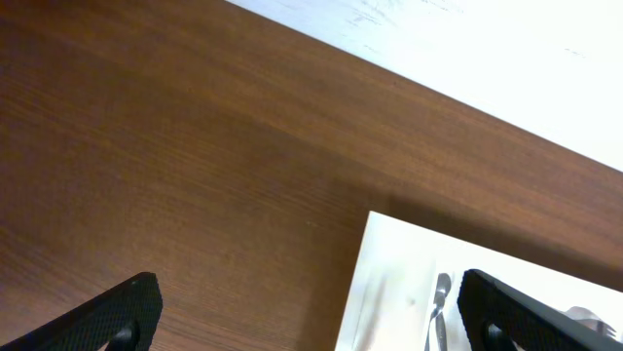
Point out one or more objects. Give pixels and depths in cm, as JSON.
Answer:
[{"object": "tray", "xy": [390, 273], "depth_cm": 39.9}, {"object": "white wall", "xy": [506, 58], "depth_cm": 37.9}]

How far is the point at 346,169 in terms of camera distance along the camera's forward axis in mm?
423

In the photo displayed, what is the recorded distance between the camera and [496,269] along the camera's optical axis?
375 mm

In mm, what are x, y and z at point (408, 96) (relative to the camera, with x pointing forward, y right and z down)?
(463, 140, -118)

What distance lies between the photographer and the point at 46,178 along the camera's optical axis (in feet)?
1.187

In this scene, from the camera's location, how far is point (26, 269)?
339 millimetres

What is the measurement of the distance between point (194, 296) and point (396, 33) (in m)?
0.404

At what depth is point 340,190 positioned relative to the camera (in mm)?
415

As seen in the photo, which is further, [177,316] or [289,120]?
[289,120]

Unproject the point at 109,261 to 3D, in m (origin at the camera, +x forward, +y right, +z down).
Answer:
(0.354, -0.230, 0.096)

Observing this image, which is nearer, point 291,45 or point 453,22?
point 453,22

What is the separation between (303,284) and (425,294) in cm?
15.6

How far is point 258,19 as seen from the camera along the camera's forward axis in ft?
1.478

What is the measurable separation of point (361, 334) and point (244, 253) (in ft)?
0.558

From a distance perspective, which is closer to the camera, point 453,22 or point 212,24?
point 453,22

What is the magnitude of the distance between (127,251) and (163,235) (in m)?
0.042

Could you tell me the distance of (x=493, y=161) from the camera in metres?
0.463

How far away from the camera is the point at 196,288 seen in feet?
1.188
